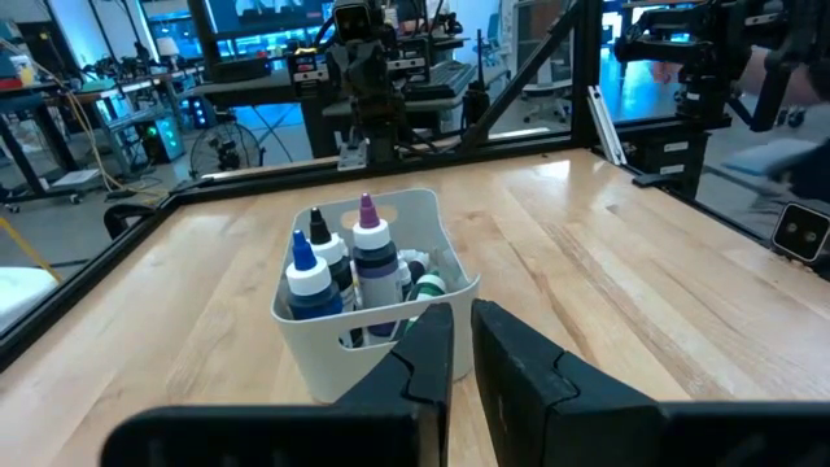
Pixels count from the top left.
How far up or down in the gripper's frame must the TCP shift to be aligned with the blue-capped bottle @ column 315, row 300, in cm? 7.4 down
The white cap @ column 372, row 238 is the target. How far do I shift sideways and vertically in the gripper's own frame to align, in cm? 4.5 left, 5.2 down
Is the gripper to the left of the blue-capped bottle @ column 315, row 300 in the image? no
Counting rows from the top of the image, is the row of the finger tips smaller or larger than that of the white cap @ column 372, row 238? larger
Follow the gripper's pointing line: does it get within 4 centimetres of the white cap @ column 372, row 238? no
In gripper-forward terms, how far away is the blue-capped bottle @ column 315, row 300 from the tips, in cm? 14.3
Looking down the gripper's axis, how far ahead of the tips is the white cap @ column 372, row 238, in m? 0.201
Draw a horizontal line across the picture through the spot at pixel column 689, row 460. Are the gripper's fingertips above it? yes
